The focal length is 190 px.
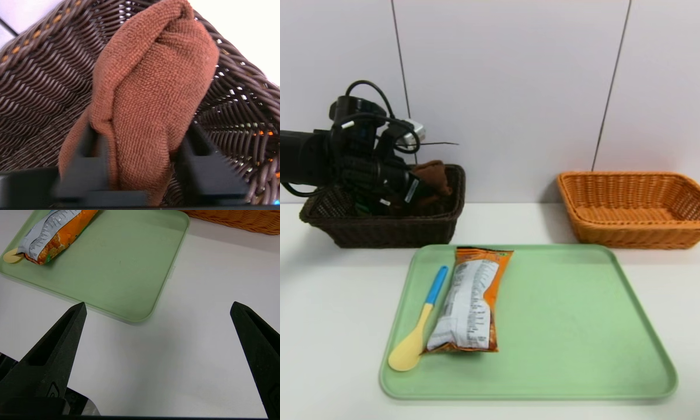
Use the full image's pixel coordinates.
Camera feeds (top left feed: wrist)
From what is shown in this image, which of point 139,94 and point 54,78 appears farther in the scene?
point 54,78

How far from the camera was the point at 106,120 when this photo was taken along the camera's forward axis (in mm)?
61

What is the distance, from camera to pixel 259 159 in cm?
13.5

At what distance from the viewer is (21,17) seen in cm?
13.1

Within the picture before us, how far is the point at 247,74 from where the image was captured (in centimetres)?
13.1

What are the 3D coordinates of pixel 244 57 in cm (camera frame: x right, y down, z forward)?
(7.0, -3.2, 13.5)

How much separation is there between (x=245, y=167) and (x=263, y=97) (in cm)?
5.2

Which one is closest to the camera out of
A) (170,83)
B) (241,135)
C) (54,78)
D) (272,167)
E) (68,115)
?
(170,83)

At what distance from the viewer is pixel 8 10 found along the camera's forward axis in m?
0.122

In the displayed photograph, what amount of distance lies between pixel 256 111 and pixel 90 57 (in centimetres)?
15.3

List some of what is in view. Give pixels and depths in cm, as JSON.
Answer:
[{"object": "folded brown cloth", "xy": [154, 73], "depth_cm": 5.7}, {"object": "basket", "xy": [8, 96], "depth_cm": 16.0}]

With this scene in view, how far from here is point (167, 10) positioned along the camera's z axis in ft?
0.191

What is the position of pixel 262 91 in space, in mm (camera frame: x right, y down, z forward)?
(78, -8, 127)

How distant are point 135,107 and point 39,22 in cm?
13.4

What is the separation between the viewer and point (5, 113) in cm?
17.0

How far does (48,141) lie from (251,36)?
0.289m

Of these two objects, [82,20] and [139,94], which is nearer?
[139,94]

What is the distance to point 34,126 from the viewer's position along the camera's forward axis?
21.2cm
